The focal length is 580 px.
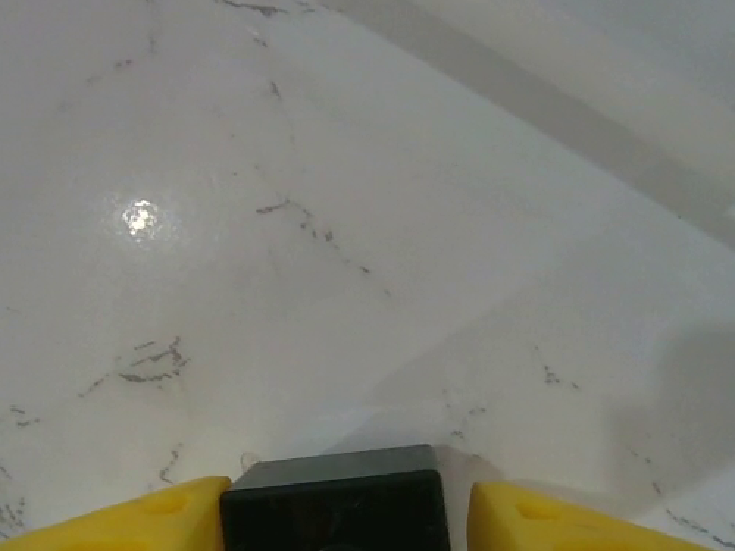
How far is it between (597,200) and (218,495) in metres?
0.080

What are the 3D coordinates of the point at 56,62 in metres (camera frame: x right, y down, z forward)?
(-0.062, -0.043, 0.114)

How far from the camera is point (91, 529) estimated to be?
7.1cm

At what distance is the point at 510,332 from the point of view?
0.103m

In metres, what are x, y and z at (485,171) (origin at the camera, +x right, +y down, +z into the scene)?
(0.021, -0.019, 0.106)

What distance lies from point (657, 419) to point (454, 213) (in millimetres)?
50

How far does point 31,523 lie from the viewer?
106 mm

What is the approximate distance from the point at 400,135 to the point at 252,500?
6.7 cm

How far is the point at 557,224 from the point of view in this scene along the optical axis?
104mm

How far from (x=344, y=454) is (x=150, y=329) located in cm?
4.3

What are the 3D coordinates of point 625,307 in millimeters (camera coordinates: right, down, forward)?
(45, 6, 102)

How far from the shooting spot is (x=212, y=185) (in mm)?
109

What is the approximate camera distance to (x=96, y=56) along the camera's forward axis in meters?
0.113

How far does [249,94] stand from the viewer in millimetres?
110

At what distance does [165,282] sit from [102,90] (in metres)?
0.041

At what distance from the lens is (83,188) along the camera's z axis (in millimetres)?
111

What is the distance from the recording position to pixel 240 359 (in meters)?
0.106

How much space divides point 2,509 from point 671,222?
134 mm

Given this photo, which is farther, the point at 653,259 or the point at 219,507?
the point at 653,259

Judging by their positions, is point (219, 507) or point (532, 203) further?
point (532, 203)
